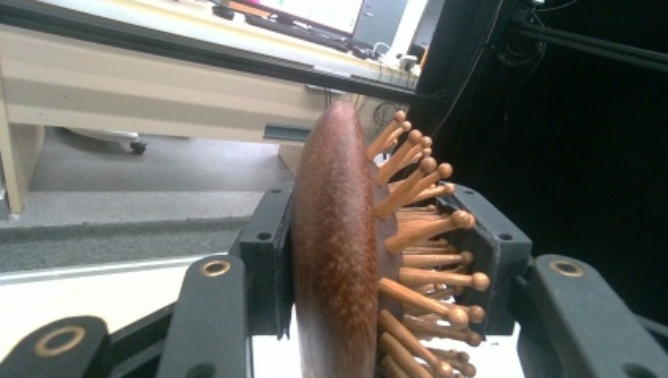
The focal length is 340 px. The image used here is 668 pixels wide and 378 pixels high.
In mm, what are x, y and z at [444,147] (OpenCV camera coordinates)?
(432, -162, 1348)

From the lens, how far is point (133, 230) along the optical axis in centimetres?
122.9

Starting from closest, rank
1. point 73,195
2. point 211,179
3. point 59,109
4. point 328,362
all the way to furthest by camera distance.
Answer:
point 328,362, point 59,109, point 73,195, point 211,179

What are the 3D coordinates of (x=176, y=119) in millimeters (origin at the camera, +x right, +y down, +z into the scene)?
(-564, -249, 1227)

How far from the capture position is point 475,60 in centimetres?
120.1

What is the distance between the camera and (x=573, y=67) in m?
1.09

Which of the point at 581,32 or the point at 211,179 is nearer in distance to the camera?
the point at 581,32

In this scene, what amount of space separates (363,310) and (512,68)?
1430 millimetres

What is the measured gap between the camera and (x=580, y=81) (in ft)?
3.54

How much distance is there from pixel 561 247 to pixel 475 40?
764 mm

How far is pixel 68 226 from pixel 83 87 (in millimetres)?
467

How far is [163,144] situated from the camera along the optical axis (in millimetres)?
1793

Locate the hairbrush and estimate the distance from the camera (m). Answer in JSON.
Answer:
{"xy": [347, 261], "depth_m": 0.071}

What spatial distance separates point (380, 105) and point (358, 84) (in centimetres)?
49.8

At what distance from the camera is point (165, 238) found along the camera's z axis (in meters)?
1.24

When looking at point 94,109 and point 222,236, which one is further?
point 222,236

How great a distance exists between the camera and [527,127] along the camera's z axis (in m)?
1.24

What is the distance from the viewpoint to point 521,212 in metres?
1.26
